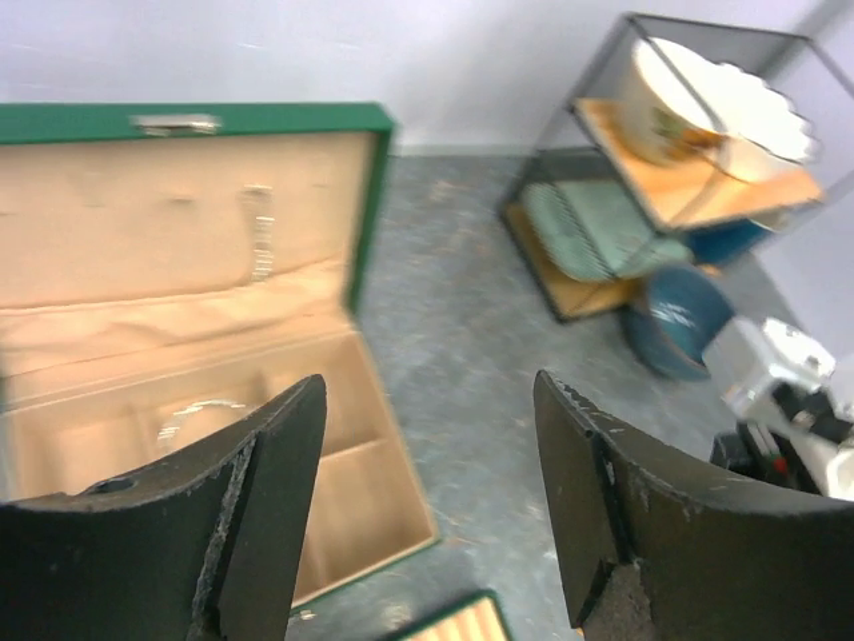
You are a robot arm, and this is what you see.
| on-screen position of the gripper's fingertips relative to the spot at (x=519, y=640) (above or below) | above |
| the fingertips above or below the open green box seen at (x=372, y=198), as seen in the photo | below |
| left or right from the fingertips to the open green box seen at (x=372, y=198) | left |
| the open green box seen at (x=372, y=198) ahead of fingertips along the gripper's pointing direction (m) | 0.20 |
